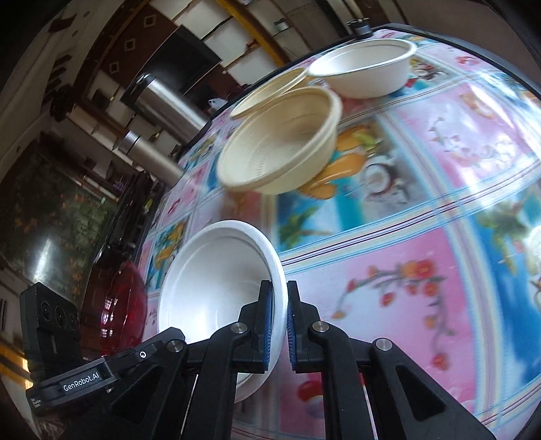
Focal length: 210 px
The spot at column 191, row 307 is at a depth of 17.5 centimetres.
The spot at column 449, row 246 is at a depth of 9.4 centimetres.
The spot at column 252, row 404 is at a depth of 11.6 centimetres.
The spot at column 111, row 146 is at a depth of 218.7 centimetres.
